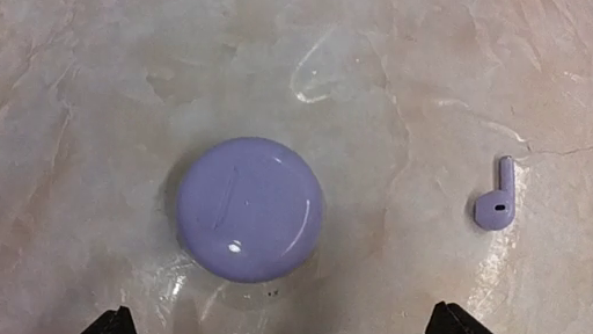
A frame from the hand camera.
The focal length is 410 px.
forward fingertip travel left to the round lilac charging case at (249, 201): 4 cm
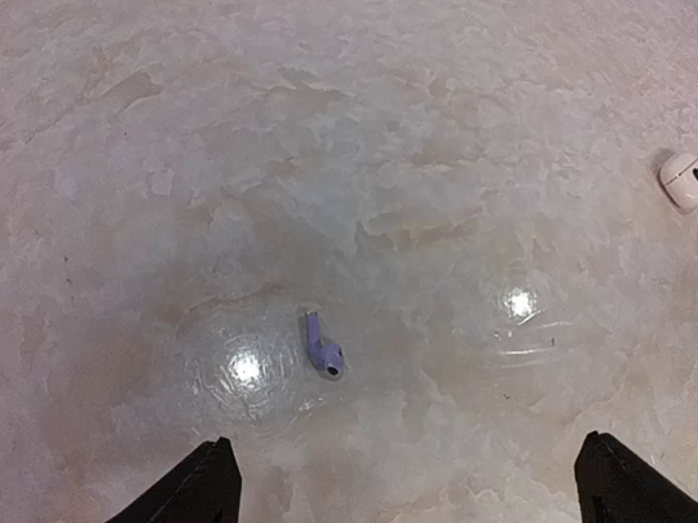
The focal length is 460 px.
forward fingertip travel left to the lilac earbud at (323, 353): 10 cm
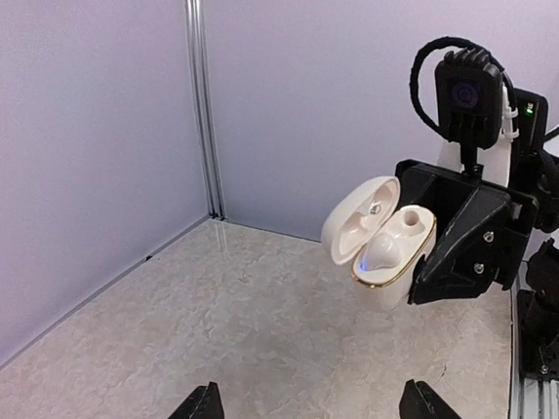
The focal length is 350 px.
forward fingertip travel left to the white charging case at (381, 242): 6 cm
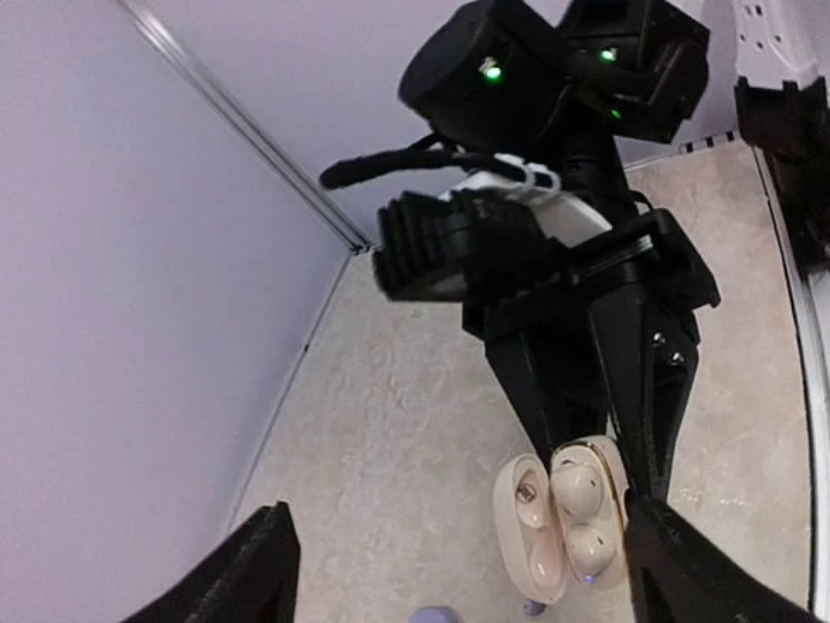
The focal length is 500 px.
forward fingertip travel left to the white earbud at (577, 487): 4 cm
